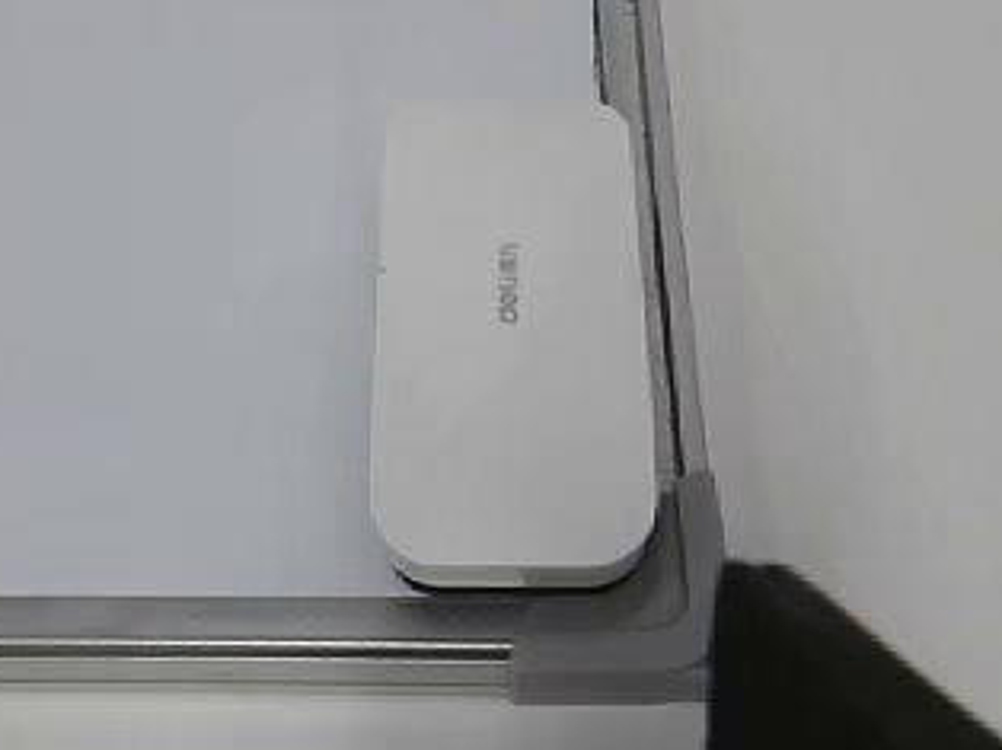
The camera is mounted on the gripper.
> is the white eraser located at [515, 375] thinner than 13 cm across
yes
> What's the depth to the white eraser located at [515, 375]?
34.2 cm
